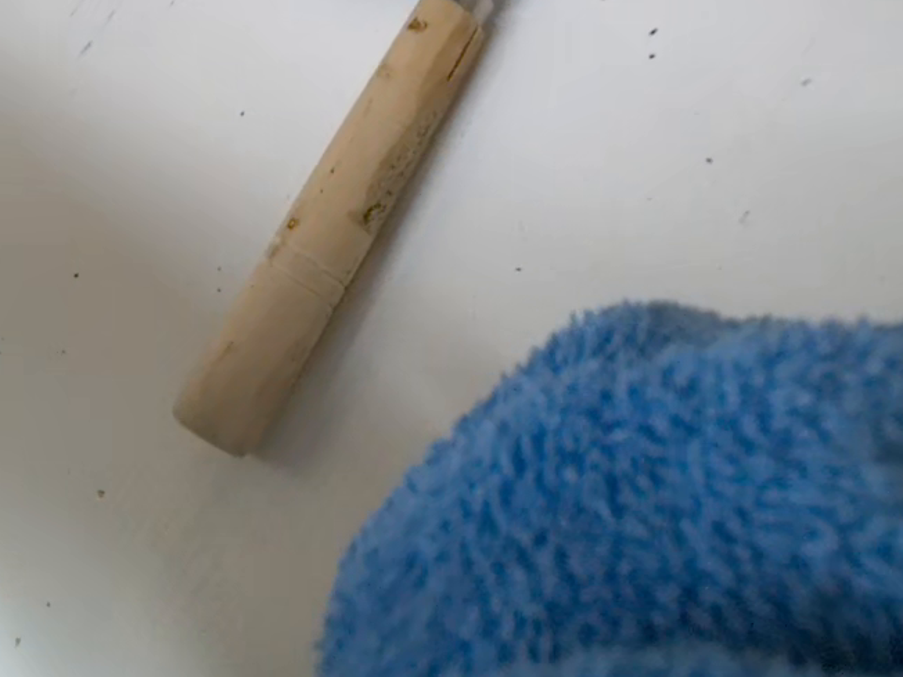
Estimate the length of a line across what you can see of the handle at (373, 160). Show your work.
Actual size ≈ 12.8 cm
Edge pixels: (207, 439), (466, 5)
Size in the image = √((466 − 207)² + (439 − 5)²) = 505 px
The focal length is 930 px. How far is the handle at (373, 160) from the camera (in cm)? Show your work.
Distance from the camera = focal length × actual size / size in the image = 930 × 12.8 / 505 = 23.6 cm
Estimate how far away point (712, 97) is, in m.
0.228
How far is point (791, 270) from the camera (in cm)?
20.2
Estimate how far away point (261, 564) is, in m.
0.237
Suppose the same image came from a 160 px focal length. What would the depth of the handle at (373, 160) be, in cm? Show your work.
Distance from the camera = focal length × actual size / size in the image = 160 × 12.8 / 505 = 4.1 cm
